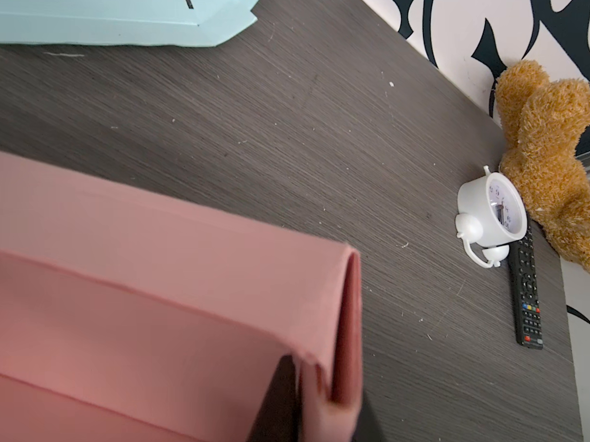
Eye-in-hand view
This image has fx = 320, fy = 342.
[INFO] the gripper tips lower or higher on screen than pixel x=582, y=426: higher
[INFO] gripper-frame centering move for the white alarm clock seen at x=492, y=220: right by 20.5 centimetres, then down by 12.1 centimetres
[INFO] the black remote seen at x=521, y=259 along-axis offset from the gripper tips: 28.1 centimetres
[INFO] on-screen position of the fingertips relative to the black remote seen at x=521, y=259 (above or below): below
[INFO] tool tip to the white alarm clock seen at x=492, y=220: 36.0 centimetres
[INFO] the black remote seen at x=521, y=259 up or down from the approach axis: down
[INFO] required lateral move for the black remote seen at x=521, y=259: right
